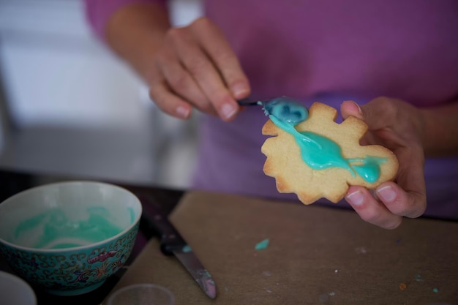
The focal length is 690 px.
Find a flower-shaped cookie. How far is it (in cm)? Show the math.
Position in the image: (324, 156)
Edges: (261, 148), (397, 165)
Size in pixels = sqrt((397 - 261)^2 + (165 - 148)^2) = 137 px
Real size: about 9.9 cm
Depth = focal length * real size / size in pixels = 690 * 9.9 / 137 = 49.9 cm
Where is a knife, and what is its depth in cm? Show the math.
Position in the image: (178, 248)
Edges: (148, 209), (216, 295)
Size in pixels = sqrt((216 - 148)^2 + (295 - 209)^2) = 110 px
Real size: about 8.6 cm
Depth = focal length * real size / size in pixels = 690 * 8.6 / 110 = 53.9 cm
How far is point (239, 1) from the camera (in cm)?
68.5
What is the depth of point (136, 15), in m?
0.743
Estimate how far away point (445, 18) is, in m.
0.628
